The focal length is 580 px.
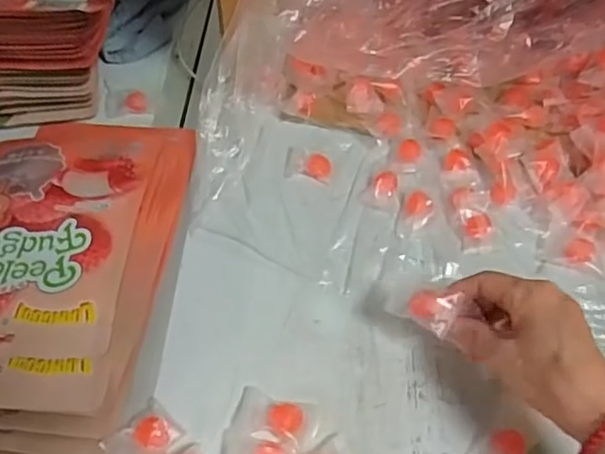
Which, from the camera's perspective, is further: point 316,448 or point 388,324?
point 388,324

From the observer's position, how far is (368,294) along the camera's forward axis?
0.453 m

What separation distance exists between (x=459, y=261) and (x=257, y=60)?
0.758 feet

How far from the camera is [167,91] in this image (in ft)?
1.903

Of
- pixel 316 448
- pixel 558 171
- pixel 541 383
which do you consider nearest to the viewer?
pixel 541 383

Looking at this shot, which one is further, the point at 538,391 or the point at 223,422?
the point at 223,422

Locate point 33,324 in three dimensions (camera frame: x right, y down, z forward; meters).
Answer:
(-0.187, 0.068, 0.403)

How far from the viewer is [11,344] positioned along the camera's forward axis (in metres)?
0.400

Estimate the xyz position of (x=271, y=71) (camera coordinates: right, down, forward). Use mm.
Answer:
(-25, -128, 475)

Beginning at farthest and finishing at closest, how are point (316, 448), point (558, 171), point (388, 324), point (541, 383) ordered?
point (558, 171)
point (388, 324)
point (316, 448)
point (541, 383)

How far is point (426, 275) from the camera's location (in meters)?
0.461

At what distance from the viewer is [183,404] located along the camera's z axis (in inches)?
16.06

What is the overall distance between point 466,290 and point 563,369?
0.282 feet

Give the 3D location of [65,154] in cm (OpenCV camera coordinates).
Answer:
(-20.6, -6.3, 50.3)

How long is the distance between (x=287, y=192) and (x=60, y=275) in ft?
0.642

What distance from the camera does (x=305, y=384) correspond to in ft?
1.361

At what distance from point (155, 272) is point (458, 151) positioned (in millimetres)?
282

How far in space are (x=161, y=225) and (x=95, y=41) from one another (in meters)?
0.189

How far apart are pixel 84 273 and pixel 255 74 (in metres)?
0.209

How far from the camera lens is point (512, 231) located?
486 millimetres

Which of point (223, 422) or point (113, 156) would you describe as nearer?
point (223, 422)

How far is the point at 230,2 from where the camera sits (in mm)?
473

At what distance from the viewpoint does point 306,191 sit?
20.06 inches
